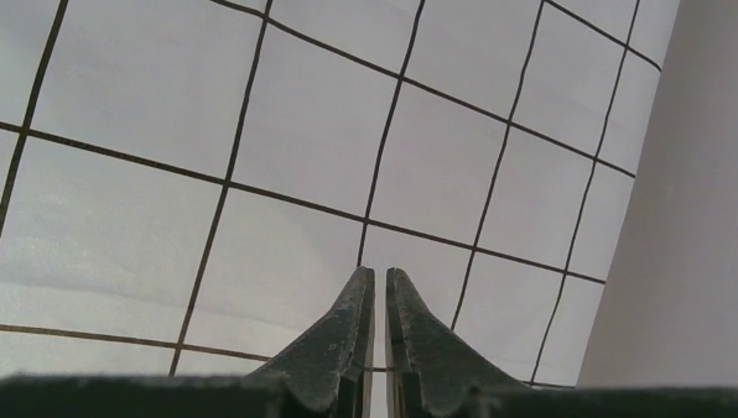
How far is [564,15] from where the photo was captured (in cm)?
33.4

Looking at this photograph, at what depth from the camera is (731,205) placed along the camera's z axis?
367 millimetres

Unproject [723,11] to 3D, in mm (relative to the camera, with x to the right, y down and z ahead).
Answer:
(271, -151, 397)

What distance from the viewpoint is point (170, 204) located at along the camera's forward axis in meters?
0.248

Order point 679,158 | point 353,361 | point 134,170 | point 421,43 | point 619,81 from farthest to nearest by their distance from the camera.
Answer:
1. point 679,158
2. point 619,81
3. point 421,43
4. point 134,170
5. point 353,361

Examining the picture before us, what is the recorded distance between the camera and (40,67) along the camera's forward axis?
0.221 meters

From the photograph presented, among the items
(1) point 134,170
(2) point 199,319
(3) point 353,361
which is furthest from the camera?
(2) point 199,319

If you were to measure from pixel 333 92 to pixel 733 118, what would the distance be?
302mm

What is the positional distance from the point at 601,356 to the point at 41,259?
0.381 m

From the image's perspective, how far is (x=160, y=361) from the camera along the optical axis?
0.836ft

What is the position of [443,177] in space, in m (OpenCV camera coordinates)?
(0.044, -0.018, 0.311)

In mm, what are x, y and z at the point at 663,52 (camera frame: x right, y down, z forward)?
(213, -114, 379)

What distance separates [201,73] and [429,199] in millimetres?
139

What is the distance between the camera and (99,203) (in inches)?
9.29

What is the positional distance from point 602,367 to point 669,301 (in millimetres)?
73

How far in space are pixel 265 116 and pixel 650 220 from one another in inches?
12.09

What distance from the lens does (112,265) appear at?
0.789 ft

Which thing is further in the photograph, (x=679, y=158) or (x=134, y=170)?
(x=679, y=158)

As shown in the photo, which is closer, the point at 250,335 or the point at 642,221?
the point at 250,335

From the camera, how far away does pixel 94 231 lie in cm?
23.6

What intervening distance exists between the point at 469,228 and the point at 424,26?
4.71 inches

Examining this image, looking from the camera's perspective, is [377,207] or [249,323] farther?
[377,207]

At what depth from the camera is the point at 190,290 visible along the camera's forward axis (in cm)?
25.6
